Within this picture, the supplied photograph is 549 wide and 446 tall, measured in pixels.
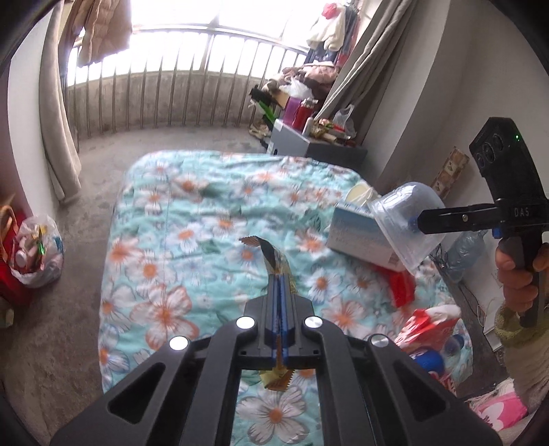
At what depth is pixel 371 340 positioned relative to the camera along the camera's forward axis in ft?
0.211

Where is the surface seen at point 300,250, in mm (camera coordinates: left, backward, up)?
(-39, -315, -30)

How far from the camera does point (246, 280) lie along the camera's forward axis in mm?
257

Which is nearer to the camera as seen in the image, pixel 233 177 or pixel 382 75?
pixel 233 177

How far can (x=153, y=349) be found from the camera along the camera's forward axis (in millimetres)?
163

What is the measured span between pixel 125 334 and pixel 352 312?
281 mm

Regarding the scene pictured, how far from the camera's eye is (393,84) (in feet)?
3.584

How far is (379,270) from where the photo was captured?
0.333 m

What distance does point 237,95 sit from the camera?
1914mm

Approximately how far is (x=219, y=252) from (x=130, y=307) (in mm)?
138

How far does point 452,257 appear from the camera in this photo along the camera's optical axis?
4.111 feet

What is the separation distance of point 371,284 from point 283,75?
1766mm

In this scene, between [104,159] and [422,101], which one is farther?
[104,159]

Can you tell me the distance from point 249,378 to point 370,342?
0.164m

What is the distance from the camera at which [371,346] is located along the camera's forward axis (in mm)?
61

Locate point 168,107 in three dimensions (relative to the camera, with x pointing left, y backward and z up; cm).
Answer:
(108.1, -167.7, 125.8)

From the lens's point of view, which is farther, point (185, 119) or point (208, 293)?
point (185, 119)
